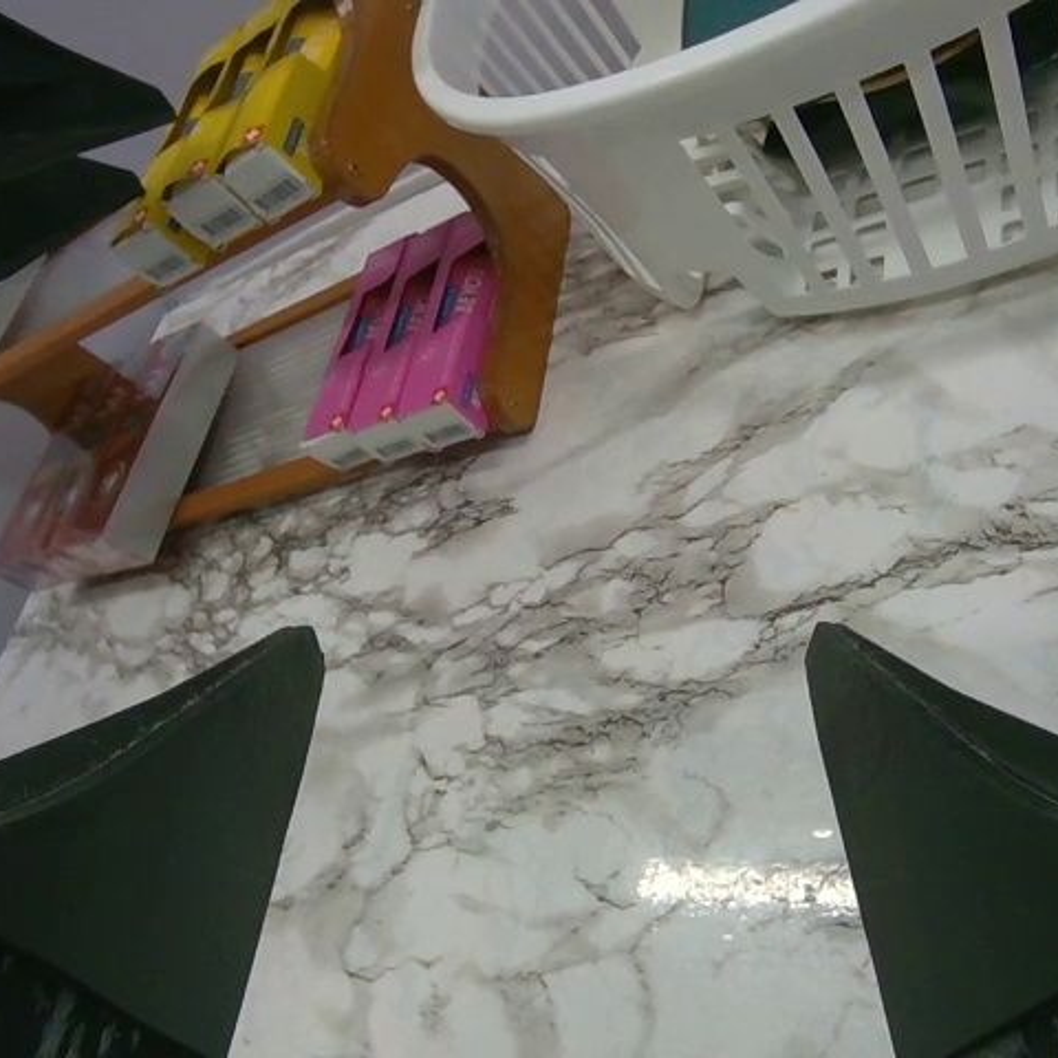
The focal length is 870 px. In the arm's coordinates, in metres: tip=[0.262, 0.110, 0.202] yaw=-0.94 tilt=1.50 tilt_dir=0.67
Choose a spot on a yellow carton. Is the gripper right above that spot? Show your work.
Yellow carton: at (267, 166)
Spot straight below the gripper: (887, 874)
Offset right in the picture ≈ -0.156 m
Offset up in the picture ≈ 0.277 m
Picture right, in the arm's axes = (cos(yaw), sin(yaw)) = (cos(-0.94), sin(-0.94)) = (0.590, -0.808)
Picture up, in the arm's axes = (-sin(yaw), cos(yaw)) = (0.808, 0.590)
Move = offset right × picture right + offset up × picture up = -0.156 × (0.590, -0.808) + 0.277 × (0.808, 0.590) = (0.132, 0.289) m
Goal = tip + move = (0.262, 0.110) + (0.132, 0.289) = (0.394, 0.399) m
Length of the move = √(0.132² + 0.289²) = 0.318 m
Lined up (within 0.02 m)? 0.318 ≥ 0.02, so no
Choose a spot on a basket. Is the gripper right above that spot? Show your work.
Basket: at (812, 155)
Spot straight below the gripper: (887, 874)
Offset right in the picture ≈ 0.052 m (as if seen from straight overhead; perspective puts the point's pixel left of the landing spot)
Offset up in the picture ≈ 0.211 m
Picture right, in the arm's axes = (cos(yaw), sin(yaw)) = (cos(-0.94), sin(-0.94)) = (0.590, -0.808)
Picture up, in the arm's axes = (-sin(yaw), cos(yaw)) = (0.808, 0.590)
Move = offset right × picture right + offset up × picture up = 0.052 × (0.590, -0.808) + 0.211 × (0.808, 0.590) = (0.201, 0.082) m
Goal = tip + move = (0.262, 0.110) + (0.201, 0.082) = (0.463, 0.192) m
Length of the move = √(0.201² + 0.082²) = 0.217 m
Lined up (within 0.02 m)? 0.217 ≥ 0.02, so no
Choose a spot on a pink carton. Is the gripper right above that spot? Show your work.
Pink carton: at (439, 406)
Spot straight below the gripper: (887, 874)
Offset right in the picture ≈ -0.163 m
Offset up in the picture ≈ 0.240 m
Picture right, in the arm's axes = (cos(yaw), sin(yaw)) = (cos(-0.94), sin(-0.94)) = (0.590, -0.808)
Picture up, in the arm's axes = (-sin(yaw), cos(yaw)) = (0.808, 0.590)
Move = offset right × picture right + offset up × picture up = -0.163 × (0.590, -0.808) + 0.240 × (0.808, 0.590) = (0.098, 0.273) m
Goal = tip + move = (0.262, 0.110) + (0.098, 0.273) = (0.360, 0.383) m
Length of the move = √(0.098² + 0.273²) = 0.290 m
Lined up (within 0.02 m)? 0.290 ≥ 0.02, so no
